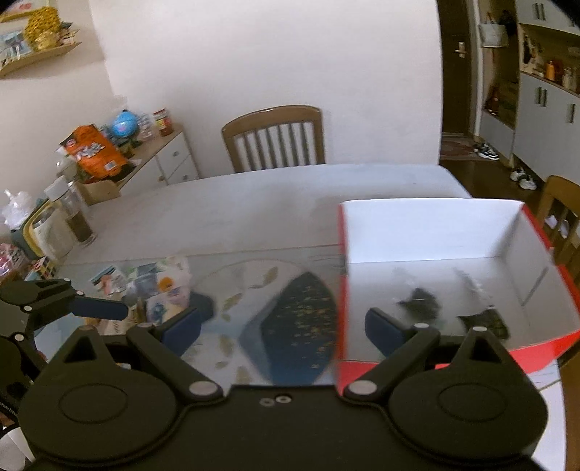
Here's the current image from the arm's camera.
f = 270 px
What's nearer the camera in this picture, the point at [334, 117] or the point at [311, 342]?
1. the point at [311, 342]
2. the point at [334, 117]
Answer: 1
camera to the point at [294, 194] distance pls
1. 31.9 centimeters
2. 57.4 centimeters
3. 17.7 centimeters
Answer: 2
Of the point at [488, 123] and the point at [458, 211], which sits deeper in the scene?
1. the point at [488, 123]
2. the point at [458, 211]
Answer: 1
